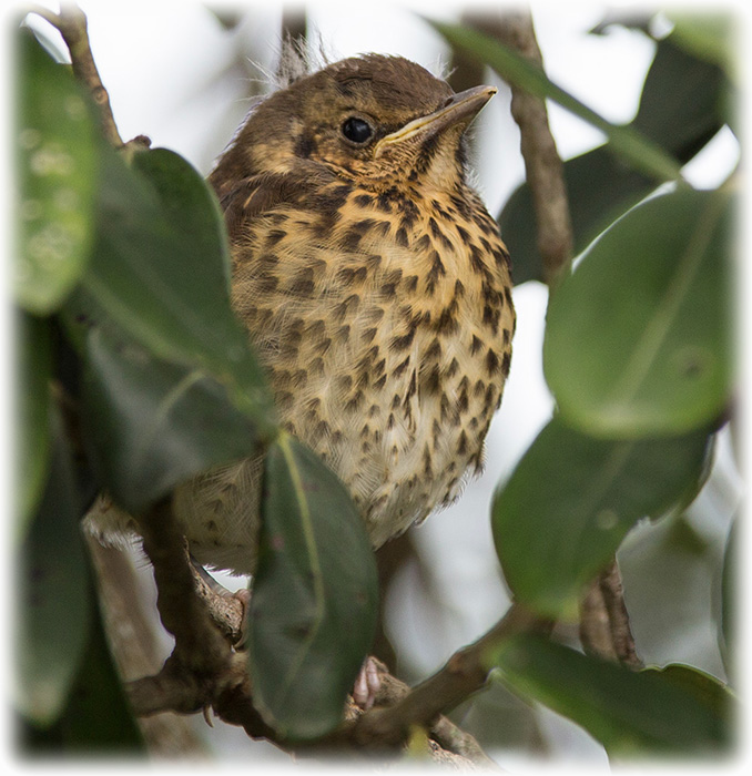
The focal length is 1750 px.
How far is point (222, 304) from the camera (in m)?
0.289
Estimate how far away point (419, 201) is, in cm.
47.9
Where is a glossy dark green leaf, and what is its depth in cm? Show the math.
Position in the image: (51, 595)
Edges: (42, 724), (58, 418)
Apparent size = √((58 − 42)² + (724 − 418)²) = 306 px
Actual size ≈ 5.2 cm
Distance from the camera = focal length × actual size ÷ apparent size = 1750 × 5.2 ÷ 306 = 29.7 cm
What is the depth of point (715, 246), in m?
0.295
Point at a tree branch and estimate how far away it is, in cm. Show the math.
Position in the image: (539, 157)
Edges: (515, 13), (557, 284)
Apparent size = √((557 − 515)² + (284 − 13)²) = 274 px
Actual size ≈ 6.9 cm
Distance from the camera = focal length × actual size ÷ apparent size = 1750 × 6.9 ÷ 274 = 44.1 cm
